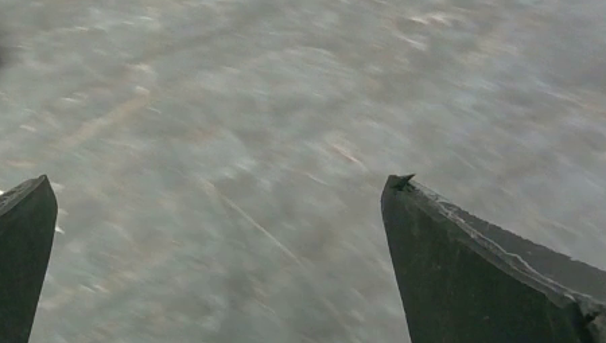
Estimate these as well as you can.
Query: What is the distance between the camera and the spot at pixel (20, 144)? A rough figure will do.
Result: 0.28 metres.
Query: What is the distance between the camera and the spot at pixel (155, 47)? A rough figure will do.
Result: 0.32 metres.
Query: What is the distance between the camera and the spot at pixel (295, 43)? A rough figure will do.
Result: 0.33 metres.
